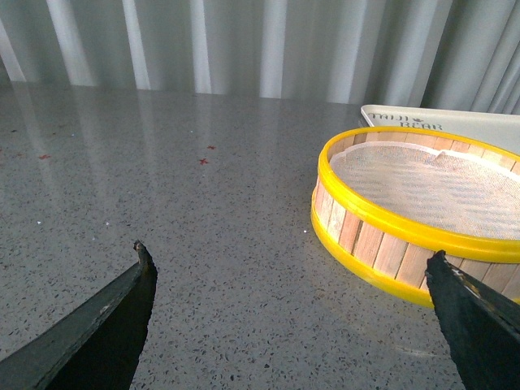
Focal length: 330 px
* **the yellow-rimmed steamer basket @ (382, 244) lateral side relative to the gripper:** Right
* **TCP approach offset of the yellow-rimmed steamer basket:** 11.3cm
